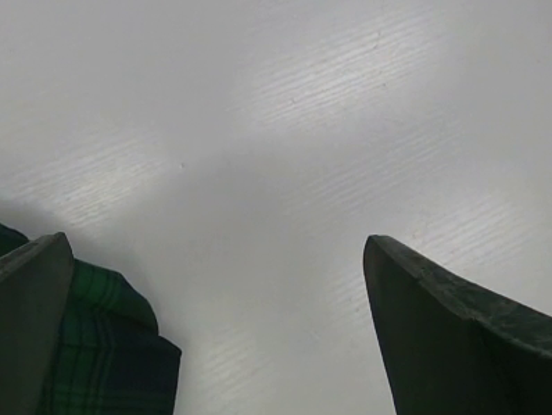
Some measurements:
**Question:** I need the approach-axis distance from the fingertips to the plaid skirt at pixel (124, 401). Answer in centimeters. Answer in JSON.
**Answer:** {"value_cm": 1.1}

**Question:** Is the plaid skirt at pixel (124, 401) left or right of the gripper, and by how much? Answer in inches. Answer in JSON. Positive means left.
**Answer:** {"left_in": 2.1}

